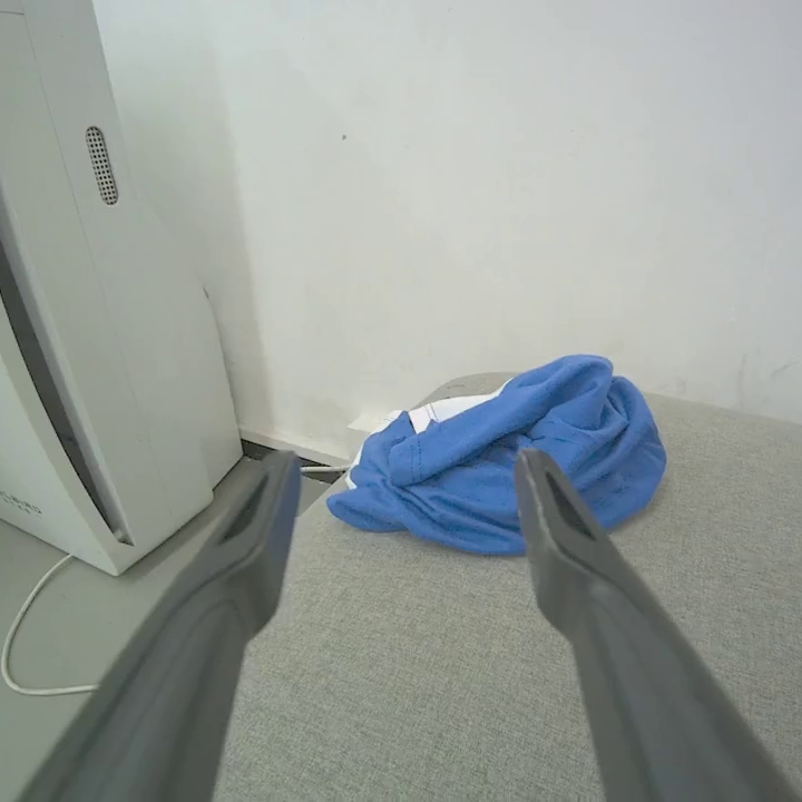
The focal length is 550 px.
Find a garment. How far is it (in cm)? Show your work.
Position in the image: (432, 475)
Opposite edges: (351, 524), (652, 419)
Size in the image = √((652 − 351)² + (524 − 419)²) = 319 px
Real size ≈ 19.7 cm
Distance = focal length × real size ÷ size in the image = 550 × 19.7 ÷ 319 = 34.0 cm
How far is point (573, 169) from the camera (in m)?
0.602
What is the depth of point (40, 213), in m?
0.577
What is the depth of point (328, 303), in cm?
84.3
